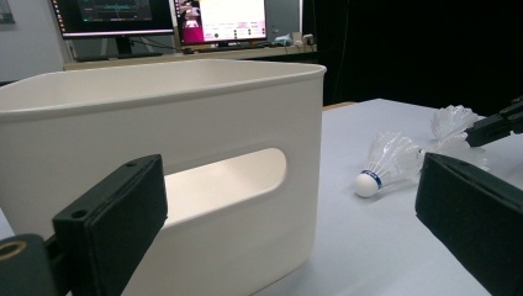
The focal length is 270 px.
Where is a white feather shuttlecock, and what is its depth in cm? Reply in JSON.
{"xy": [395, 160], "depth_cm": 29.3}
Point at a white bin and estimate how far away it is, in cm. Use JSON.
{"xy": [206, 111], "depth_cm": 11.9}
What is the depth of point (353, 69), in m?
1.474
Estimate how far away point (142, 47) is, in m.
1.898
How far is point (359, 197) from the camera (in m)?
0.293
